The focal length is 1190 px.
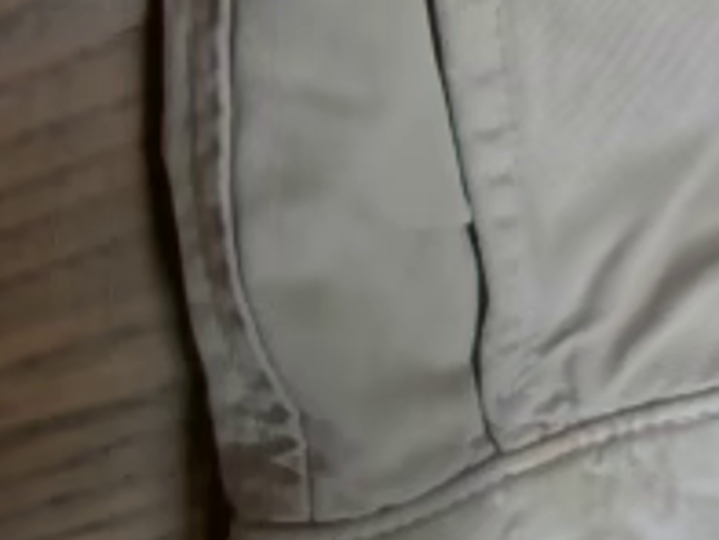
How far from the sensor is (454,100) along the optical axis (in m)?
0.158

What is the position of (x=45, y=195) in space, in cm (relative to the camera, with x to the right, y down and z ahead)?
(-3.7, -0.9, 15.1)

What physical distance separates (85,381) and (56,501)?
0.018m

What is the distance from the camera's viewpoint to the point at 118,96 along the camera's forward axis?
148mm

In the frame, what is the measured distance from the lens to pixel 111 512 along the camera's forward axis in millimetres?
168

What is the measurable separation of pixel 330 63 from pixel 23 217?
0.042 m

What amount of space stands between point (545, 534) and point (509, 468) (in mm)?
12

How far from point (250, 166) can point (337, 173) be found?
11 millimetres

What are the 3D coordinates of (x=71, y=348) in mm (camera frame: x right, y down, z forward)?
(-36, 10, 158)

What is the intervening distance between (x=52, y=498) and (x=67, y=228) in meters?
0.039

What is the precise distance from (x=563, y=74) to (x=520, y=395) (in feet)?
0.157

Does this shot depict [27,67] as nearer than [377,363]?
Yes

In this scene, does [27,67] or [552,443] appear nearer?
[27,67]

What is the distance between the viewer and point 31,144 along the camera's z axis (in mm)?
148

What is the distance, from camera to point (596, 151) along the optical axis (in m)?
0.166

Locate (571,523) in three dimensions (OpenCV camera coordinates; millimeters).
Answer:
(33, 39, 178)

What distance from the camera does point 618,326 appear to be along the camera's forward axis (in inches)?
7.00

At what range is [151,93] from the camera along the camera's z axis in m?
0.149

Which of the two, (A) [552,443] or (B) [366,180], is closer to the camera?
(B) [366,180]

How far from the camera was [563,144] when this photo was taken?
6.49 inches

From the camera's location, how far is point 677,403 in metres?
0.184
